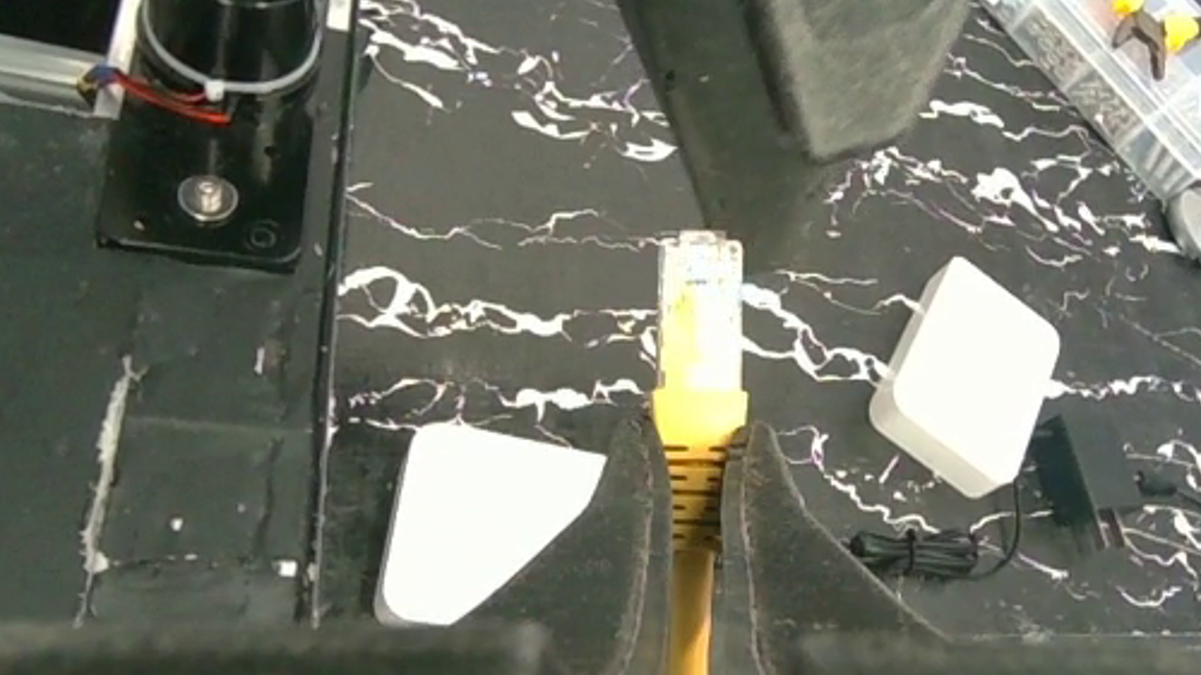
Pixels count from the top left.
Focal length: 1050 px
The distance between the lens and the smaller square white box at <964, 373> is 0.483 m.
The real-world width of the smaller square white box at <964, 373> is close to 0.076 m.
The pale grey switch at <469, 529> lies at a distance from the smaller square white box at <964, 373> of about 0.242 m.
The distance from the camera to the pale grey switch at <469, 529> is 0.351 m.
